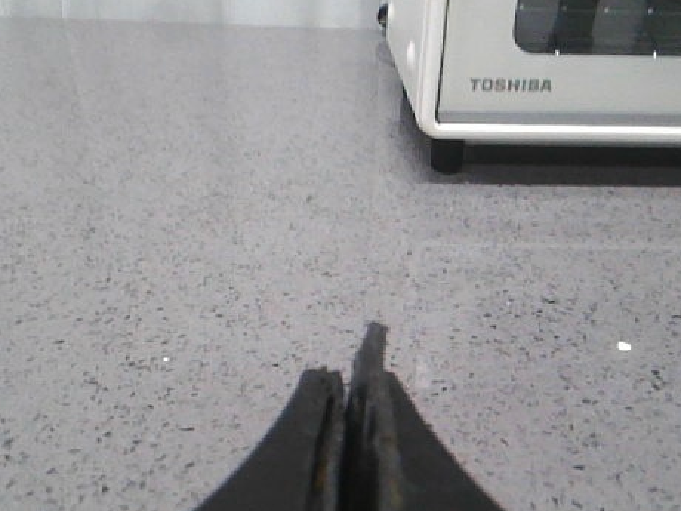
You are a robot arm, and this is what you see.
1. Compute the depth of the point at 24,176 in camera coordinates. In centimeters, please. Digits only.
37.9
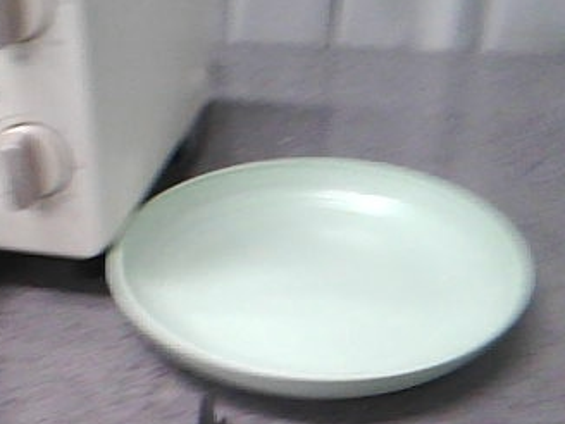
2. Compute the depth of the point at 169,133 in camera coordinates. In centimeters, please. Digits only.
48.6
